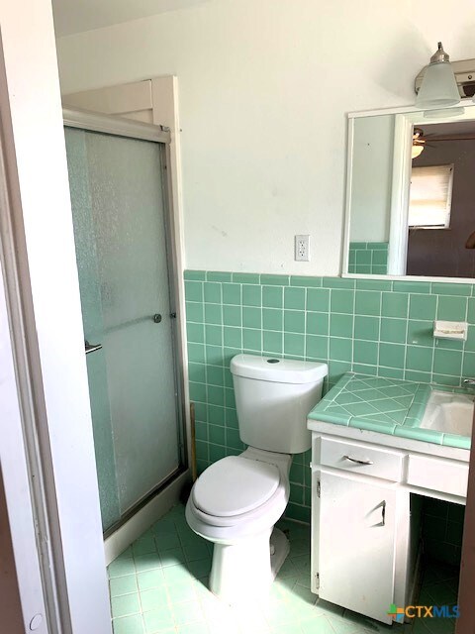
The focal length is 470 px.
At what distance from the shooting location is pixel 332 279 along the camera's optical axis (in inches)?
76.6

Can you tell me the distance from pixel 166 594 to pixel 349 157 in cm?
184

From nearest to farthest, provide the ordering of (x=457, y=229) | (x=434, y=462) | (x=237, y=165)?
(x=434, y=462)
(x=457, y=229)
(x=237, y=165)

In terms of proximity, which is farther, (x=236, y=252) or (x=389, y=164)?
(x=236, y=252)

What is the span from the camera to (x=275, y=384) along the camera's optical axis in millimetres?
1934

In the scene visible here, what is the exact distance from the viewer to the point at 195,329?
2299 millimetres

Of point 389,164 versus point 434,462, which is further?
point 389,164

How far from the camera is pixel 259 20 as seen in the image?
187 centimetres

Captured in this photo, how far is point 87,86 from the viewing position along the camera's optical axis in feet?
7.48

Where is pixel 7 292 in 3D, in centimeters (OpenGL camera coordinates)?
(-29, 3, -60)

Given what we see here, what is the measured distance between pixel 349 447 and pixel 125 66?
191cm

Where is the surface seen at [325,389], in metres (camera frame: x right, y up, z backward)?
(0.38, -0.31, -2.04)

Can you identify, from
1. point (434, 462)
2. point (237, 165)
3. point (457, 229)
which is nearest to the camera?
point (434, 462)

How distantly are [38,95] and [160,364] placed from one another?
1.73 m

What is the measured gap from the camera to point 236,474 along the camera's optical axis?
73.6 inches

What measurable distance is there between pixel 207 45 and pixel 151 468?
74.8 inches

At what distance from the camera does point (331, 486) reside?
1626 mm

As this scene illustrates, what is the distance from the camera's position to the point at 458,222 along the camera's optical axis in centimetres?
172

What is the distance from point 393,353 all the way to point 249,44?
137 cm

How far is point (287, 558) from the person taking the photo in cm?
202

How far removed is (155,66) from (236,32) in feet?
1.33

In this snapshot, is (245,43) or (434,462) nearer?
(434,462)

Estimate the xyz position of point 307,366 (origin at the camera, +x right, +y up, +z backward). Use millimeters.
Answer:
(292, -205, -1987)
